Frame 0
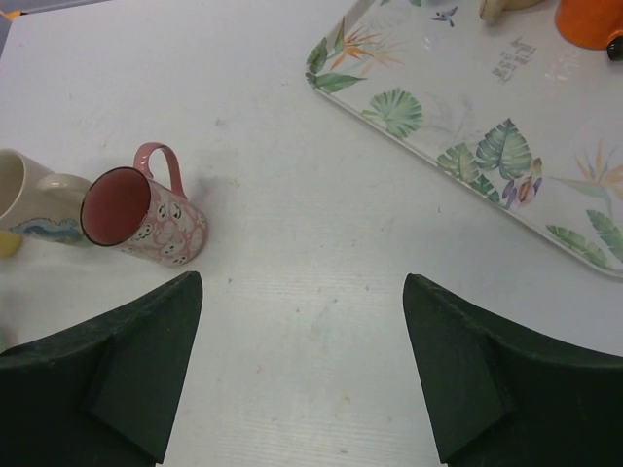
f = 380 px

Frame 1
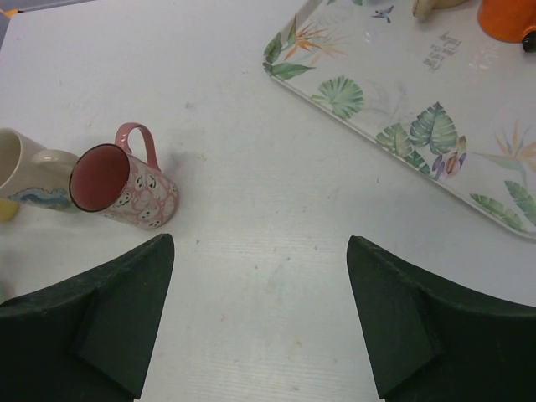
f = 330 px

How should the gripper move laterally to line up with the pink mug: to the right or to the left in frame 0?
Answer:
left
